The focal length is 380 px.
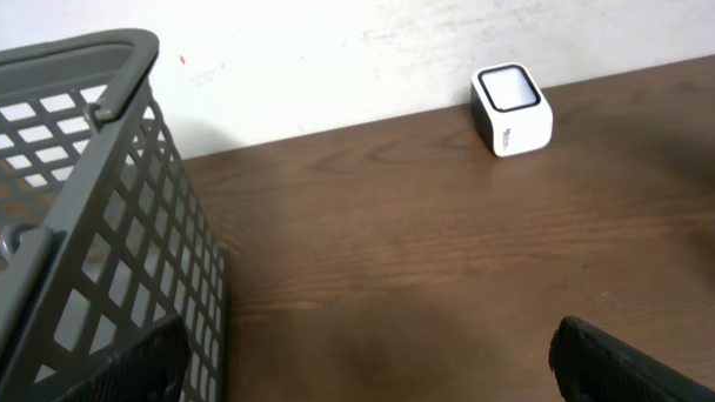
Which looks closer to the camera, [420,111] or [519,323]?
[519,323]

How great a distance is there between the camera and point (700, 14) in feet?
2.016

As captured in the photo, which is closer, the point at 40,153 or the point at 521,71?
the point at 40,153

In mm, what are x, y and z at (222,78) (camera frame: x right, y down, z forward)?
(-211, -193, 603)

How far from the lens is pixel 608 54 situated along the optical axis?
25.35 inches

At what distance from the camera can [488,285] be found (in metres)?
0.411

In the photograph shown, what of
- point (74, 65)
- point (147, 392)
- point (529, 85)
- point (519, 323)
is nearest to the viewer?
point (147, 392)

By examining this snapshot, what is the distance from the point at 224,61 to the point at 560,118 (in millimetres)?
535

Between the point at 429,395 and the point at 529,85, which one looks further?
the point at 529,85

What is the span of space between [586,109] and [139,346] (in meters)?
0.694

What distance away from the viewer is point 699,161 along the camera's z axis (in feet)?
1.607

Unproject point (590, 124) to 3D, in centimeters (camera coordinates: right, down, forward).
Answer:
(36.2, -11.9, 58.0)

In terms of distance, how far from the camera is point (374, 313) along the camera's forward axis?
16.07 inches

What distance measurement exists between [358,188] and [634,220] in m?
0.349

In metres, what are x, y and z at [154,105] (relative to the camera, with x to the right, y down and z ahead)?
(-0.169, -0.080, 0.320)

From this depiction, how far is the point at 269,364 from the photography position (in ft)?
1.266

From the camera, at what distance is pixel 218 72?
0.595 metres

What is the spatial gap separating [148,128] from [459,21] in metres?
0.481

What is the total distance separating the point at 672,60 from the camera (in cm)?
66.3

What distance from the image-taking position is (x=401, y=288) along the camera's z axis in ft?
1.394

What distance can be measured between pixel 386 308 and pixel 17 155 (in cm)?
40.3

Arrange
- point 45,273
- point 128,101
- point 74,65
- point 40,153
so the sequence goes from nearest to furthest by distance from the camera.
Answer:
1. point 45,273
2. point 128,101
3. point 74,65
4. point 40,153

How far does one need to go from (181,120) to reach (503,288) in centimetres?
55.7
